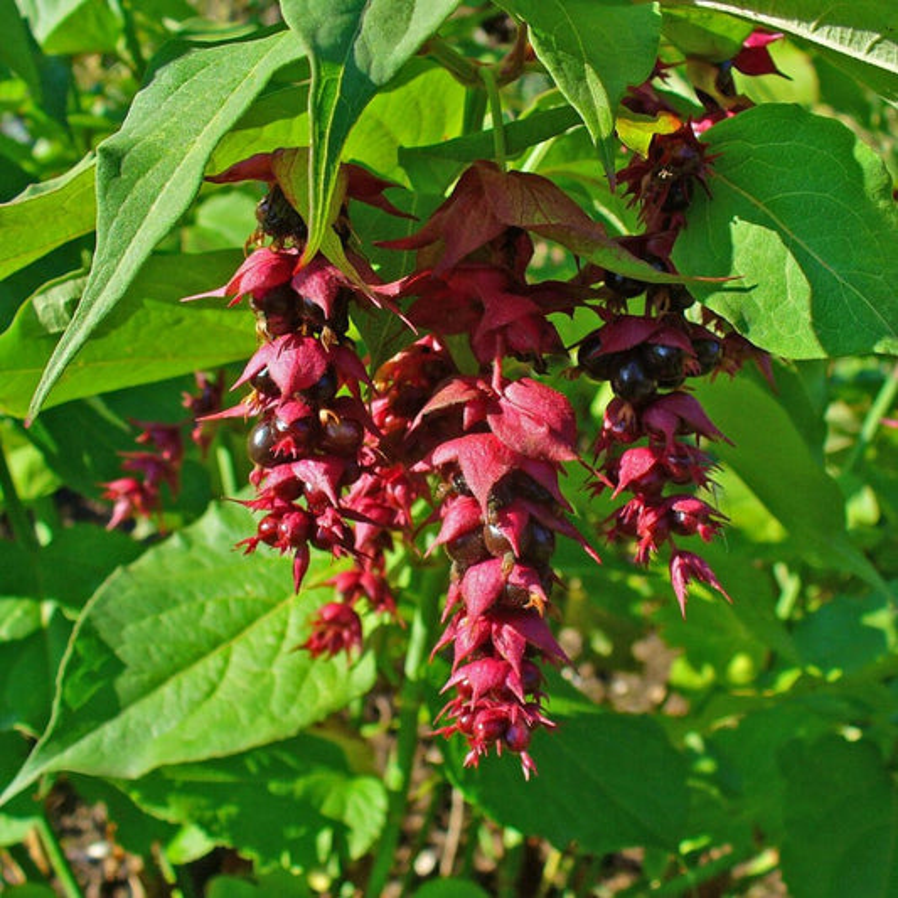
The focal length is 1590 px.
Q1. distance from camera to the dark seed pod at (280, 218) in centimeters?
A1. 35.4 cm.

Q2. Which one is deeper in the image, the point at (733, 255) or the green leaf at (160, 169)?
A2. The point at (733, 255).

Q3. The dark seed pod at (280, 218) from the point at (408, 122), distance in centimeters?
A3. 13.0 cm.

